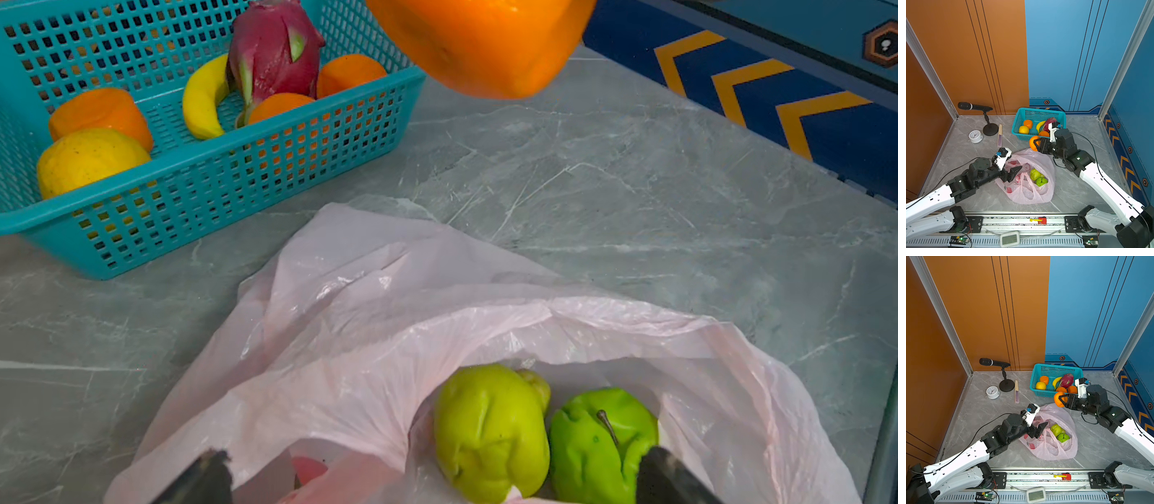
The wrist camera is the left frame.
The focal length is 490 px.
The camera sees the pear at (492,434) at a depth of 25.7 cm.
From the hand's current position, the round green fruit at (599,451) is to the right.
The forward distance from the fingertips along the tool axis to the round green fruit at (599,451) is 10.8 cm.
